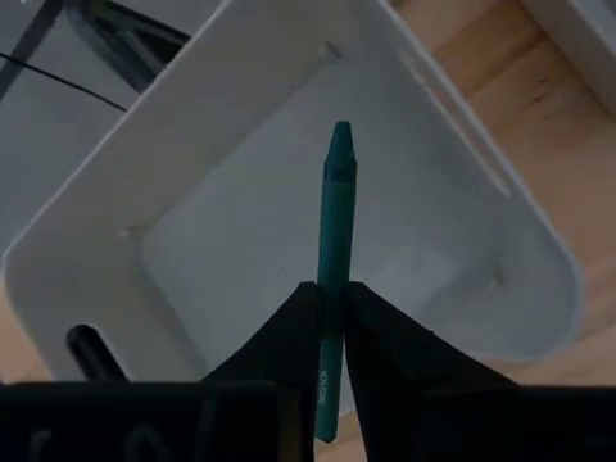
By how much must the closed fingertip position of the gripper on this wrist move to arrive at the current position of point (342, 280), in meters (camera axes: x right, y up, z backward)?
(0.000, 0.008, 0.011)

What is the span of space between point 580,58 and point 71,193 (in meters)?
0.206

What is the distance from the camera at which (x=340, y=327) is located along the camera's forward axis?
0.099 m

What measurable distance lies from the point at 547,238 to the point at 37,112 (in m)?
1.605

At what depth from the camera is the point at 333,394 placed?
3.97 inches

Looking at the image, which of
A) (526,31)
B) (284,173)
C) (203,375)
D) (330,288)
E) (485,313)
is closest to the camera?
(330,288)

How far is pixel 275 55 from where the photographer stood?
16.6cm

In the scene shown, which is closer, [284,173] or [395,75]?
[395,75]

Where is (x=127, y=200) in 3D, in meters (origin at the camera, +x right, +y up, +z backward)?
(-0.088, 0.015, -0.201)

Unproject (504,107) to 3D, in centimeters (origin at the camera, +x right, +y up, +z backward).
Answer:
(8.3, 5.2, -17.7)

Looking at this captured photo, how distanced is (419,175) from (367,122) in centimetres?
3.4

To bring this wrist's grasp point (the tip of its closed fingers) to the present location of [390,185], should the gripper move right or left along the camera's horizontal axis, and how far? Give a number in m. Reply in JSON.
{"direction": "right", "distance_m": 0.031}

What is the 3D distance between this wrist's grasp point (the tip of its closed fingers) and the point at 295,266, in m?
0.111

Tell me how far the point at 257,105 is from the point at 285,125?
2.0 centimetres

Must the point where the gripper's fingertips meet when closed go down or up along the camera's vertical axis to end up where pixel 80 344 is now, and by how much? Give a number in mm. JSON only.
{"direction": "down", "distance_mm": 35}

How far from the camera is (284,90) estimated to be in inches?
7.80

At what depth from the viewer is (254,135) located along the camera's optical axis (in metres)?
0.215

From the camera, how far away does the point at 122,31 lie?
0.198 m

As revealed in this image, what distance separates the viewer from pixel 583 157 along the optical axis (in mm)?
170

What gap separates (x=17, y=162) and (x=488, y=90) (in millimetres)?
1645

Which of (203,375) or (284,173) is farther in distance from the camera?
(203,375)

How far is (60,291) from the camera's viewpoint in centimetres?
19.8

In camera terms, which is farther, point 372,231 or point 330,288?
point 372,231

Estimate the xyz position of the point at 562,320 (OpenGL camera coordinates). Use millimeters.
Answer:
(68, -24, -111)

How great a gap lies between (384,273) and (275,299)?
0.203 feet

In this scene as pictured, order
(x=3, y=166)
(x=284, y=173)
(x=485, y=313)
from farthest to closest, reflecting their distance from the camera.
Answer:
(x=3, y=166) > (x=284, y=173) > (x=485, y=313)

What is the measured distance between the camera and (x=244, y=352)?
6.8 centimetres
